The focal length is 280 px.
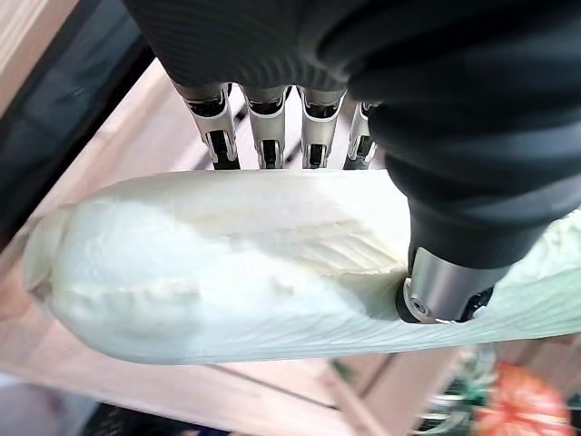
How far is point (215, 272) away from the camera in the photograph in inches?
4.21

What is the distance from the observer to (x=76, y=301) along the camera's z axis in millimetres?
97

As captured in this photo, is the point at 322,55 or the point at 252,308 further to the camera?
the point at 252,308

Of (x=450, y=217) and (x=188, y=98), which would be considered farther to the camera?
(x=188, y=98)

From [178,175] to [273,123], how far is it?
0.054m

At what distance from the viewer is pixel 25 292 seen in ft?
0.327

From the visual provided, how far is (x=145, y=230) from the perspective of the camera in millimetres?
109

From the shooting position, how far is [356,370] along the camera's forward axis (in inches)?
18.97

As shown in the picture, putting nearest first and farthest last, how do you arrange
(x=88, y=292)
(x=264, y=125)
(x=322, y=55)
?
(x=322, y=55), (x=88, y=292), (x=264, y=125)

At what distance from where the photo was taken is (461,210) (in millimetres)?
62

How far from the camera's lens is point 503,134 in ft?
0.167

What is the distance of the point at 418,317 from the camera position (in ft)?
0.316

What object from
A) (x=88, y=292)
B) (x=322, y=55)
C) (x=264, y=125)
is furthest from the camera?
(x=264, y=125)

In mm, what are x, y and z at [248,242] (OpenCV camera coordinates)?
(-18, 3, 106)

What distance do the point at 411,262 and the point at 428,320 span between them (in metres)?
0.023

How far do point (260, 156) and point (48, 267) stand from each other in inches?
4.32

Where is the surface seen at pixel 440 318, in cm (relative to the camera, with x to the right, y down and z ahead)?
(4.5, 2.6, 9.0)

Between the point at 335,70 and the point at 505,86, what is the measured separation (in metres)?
0.032

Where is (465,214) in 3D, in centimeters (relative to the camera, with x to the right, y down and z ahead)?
(3.6, -0.4, 6.2)

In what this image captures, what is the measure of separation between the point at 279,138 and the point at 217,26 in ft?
0.319

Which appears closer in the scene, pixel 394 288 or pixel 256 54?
pixel 256 54

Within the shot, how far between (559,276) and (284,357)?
0.375 feet

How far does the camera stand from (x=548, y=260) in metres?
0.113
